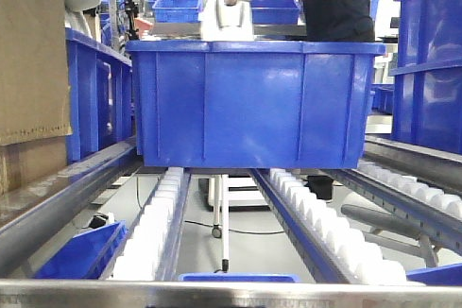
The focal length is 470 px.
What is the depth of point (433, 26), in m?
0.826
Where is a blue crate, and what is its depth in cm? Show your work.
Pixel: (261, 104)
Endpoints: (136, 103), (367, 105)
Size in the image = √((367 − 136)² + (105 − 103)²) = 231 px
Actual size ≈ 32.9 cm
Distance from the camera = focal length × actual size ÷ size in the image = 470 × 32.9 ÷ 231 = 66.9 cm
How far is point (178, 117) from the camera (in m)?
0.668
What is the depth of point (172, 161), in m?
0.689
